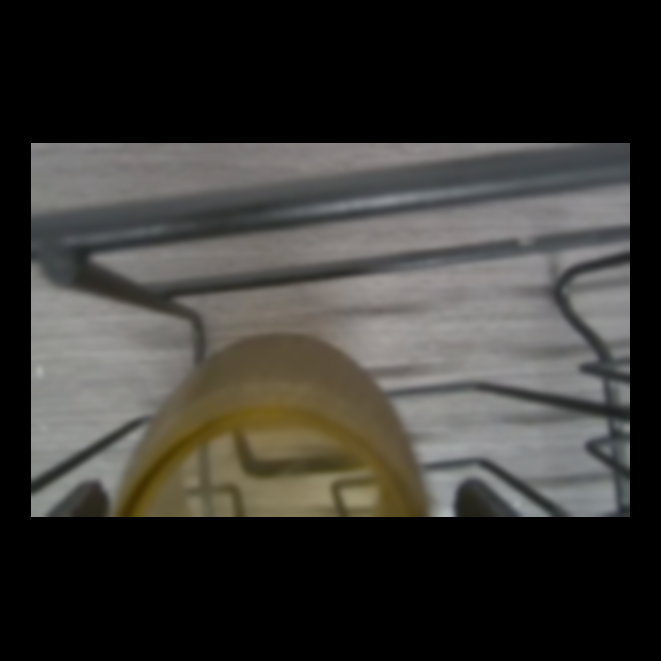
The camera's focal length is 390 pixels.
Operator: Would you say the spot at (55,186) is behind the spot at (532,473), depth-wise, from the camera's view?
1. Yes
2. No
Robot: 2
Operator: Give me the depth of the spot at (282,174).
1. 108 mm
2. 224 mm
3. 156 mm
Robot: 3
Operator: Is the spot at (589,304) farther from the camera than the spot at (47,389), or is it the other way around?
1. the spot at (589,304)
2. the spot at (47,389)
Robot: 1
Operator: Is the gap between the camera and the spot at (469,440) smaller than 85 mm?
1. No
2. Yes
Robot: 1
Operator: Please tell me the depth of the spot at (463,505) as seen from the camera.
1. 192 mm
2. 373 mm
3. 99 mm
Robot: 3
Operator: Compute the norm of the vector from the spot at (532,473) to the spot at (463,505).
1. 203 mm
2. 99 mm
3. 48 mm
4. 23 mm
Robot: 2
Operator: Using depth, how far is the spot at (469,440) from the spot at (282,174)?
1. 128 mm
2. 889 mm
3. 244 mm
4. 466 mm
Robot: 1
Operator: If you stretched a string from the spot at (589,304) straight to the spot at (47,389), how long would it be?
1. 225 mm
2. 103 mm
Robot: 1
